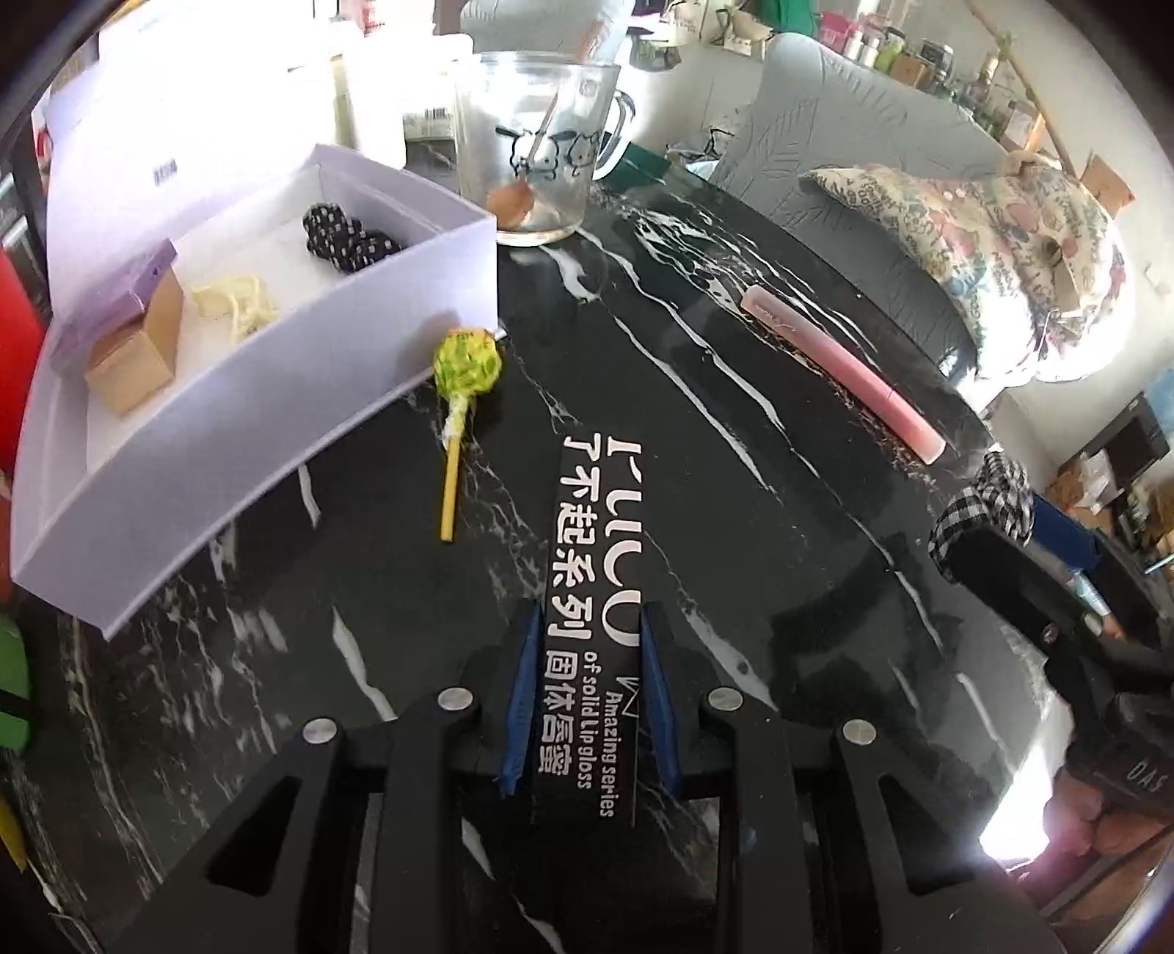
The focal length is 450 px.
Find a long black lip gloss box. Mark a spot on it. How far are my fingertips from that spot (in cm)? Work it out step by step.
Where the fingertips would meet: at (584, 614), depth: about 13.1 cm
Long black lip gloss box: at (595, 587), depth: about 11.7 cm
Forward = object depth - fingertip depth = 11.7 - 13.1 = -1.4 cm
Right of the fingertips: about 0.3 cm
Down from the fingertips: about -1.1 cm
Straight-line distance = sqrt(forward^2 + right^2 + down^2) = sqrt((-1.4)^2 + 0.3^2 + (-1.1)^2) = 1.8 cm
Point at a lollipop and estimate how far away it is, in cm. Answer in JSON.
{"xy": [463, 381], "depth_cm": 14.8}
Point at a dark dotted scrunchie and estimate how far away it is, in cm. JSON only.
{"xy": [345, 235], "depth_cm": 18.2}
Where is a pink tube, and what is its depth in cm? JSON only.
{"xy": [836, 368], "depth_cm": 19.7}
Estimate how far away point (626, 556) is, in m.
0.122
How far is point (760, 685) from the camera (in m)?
0.127
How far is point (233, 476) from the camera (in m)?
0.123
